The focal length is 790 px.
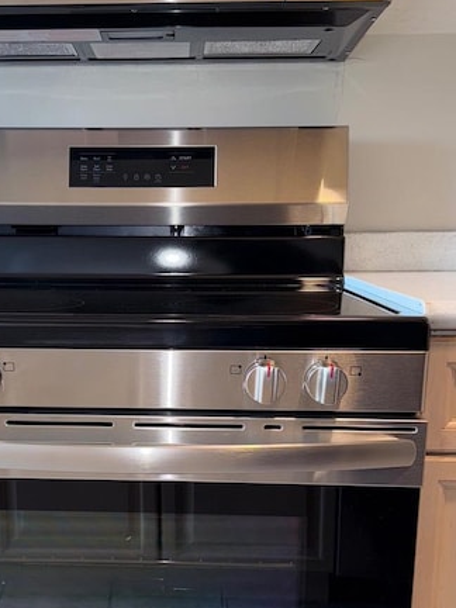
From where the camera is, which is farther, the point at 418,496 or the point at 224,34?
the point at 224,34

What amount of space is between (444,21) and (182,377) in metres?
0.88

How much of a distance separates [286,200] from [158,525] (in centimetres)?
67

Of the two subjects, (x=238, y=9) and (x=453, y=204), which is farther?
(x=453, y=204)

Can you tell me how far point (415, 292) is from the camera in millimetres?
1177

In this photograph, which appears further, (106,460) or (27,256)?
(27,256)

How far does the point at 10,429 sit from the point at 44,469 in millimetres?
68

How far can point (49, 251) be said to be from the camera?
1.43 metres

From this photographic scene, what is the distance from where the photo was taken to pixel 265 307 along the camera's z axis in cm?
115

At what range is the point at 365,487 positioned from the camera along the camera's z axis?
1027mm

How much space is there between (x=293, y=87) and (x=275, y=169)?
0.20 meters

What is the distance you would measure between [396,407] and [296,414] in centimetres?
13

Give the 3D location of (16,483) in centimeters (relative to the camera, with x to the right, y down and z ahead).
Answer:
(-28, 23, 100)

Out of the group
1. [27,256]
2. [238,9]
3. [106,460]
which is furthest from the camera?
[27,256]

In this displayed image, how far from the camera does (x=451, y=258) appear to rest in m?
1.58

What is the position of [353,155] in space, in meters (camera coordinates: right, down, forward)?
(0.23, -0.27, 1.58)

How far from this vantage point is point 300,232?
1.47m

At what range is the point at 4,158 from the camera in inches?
56.6

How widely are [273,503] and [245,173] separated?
65cm

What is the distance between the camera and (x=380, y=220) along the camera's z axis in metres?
1.59

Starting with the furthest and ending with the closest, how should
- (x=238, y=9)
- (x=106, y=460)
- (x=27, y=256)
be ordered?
(x=27, y=256), (x=238, y=9), (x=106, y=460)

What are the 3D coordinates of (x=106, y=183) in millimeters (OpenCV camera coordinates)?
(-219, -212, 1439)

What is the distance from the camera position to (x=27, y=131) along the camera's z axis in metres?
1.45
